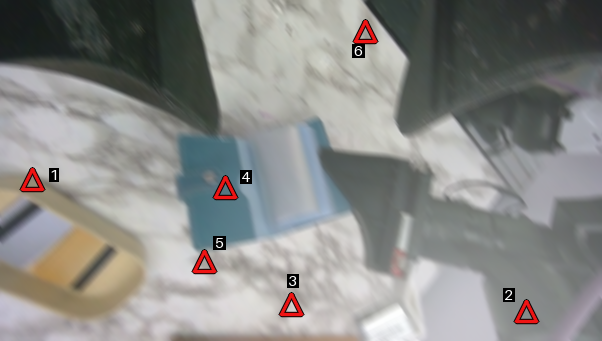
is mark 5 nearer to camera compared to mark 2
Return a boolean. False
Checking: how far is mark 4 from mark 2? About 9.4 inches
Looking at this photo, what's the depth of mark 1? About 12.4 inches
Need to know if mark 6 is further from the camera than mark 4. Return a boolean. True
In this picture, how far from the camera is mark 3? About 21.1 inches
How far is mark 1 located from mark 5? About 8.8 inches
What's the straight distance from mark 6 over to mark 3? About 17.8 inches
